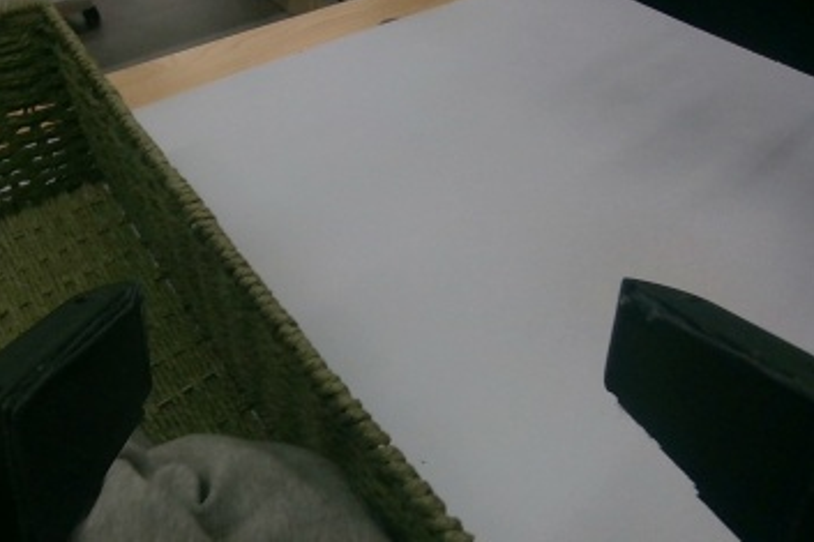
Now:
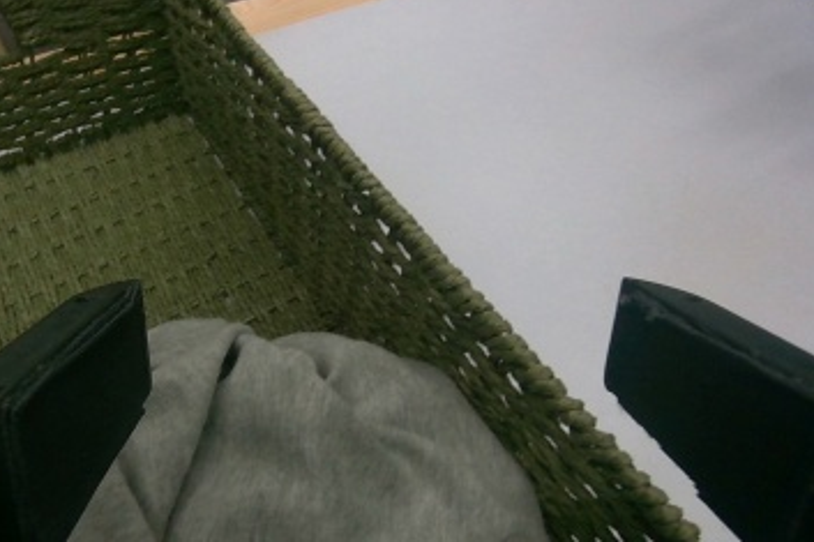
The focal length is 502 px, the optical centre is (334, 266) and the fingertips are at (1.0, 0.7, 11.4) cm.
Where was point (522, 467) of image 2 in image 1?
out of view
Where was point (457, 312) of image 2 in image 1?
[337, 419]
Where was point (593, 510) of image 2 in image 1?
out of view
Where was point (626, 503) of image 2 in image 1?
out of view
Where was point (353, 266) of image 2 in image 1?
[253, 353]
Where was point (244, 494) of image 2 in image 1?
out of view
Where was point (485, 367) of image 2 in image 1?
[371, 476]
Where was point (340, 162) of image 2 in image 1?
[220, 257]
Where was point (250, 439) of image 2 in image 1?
out of view
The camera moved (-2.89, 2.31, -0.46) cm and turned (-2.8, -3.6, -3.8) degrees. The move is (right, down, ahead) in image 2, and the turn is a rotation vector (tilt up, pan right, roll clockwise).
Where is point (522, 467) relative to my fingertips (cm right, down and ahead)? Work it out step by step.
Match in image 1: out of view, so can't triangulate
Estimated depth ≈ 15.0 cm
Right of the camera = (x - centre x) · depth / focal length = (522 - 334) · 15.0 / 502 = 5.6 cm
Down from the camera = (y - centre y) · depth / focal length = (467 - 266) · 15.0 / 502 = 6.0 cm
From the fingertips = (right, down, depth) - fingertips = (5.6, 6.0, 15.0) - (1.0, 0.7, 11.4) = (4.6, 5.3, 3.6) cm
Would closing now pinch that exact spot? no
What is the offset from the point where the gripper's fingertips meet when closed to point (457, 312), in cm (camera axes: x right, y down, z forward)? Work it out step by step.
Match in image 1: (337, 419)
Lens distortion: small
With the camera's turn undone = (337, 419) rotated by (2.8, 3.6, 3.8) degrees = (359, 394)
Disparity in x = 359 - 457 = -98 px
Pixels from centre = 359 - 334 = 25 px
Depth = (focal length · move right - pixels from centre · move ahead) / disparity = (502 · (-2.89) - 25 · (-0.46)) / (-98) = (-1450.78 - (-11.5)) / (-98) = -1439.28 / (-98) = 14.7 cm
Right of the camera = (x - centre x) · depth / focal length = (457 - 334) · 14.7 / 502 = 3.6 cm
Down from the camera = (y - centre y) · depth / focal length = (312 - 266) · 14.7 / 502 = 1.3 cm
From the fingertips = (right, down, depth) - fingertips = (3.6, 1.3, 14.7) - (1.0, 0.7, 11.4) = (2.6, 0.6, 3.3) cm
Would closing now pinch that exact spot? no
